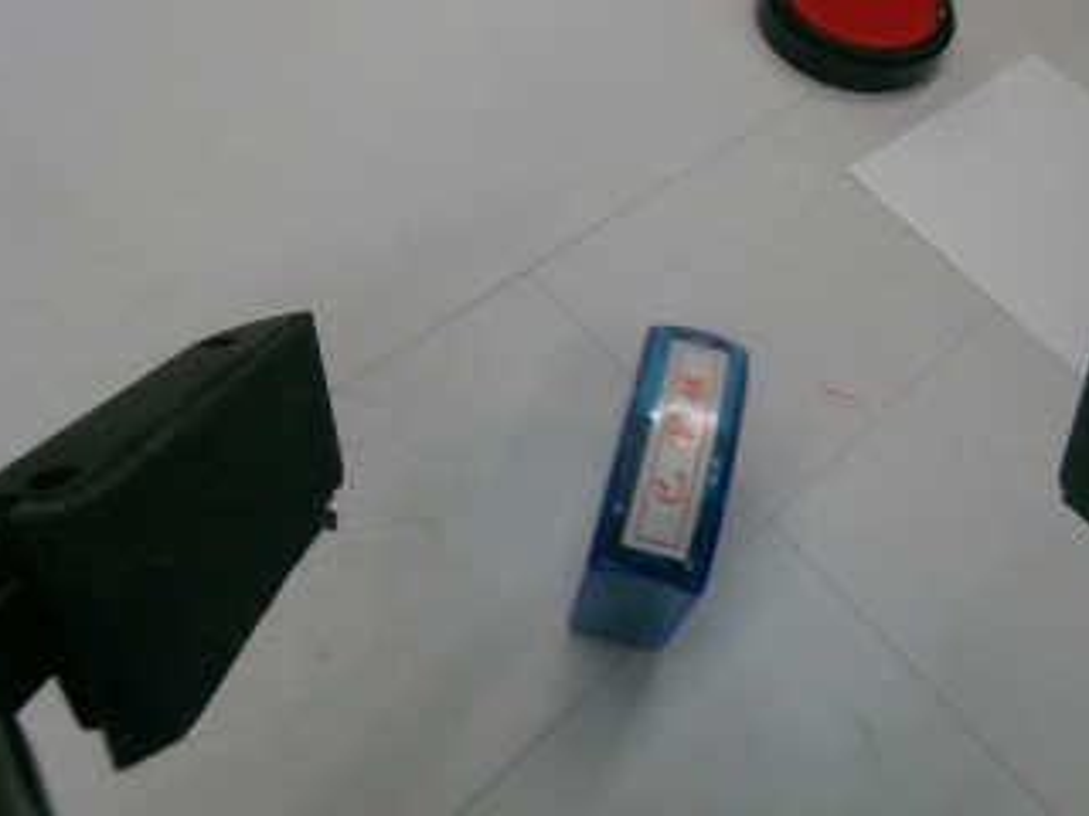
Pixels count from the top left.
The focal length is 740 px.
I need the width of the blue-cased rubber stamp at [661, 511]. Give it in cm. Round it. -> About 2 cm.
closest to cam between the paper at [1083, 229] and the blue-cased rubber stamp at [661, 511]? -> The blue-cased rubber stamp, it seems.
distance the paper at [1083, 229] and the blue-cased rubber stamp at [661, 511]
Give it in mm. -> About 196 mm, straight-line.
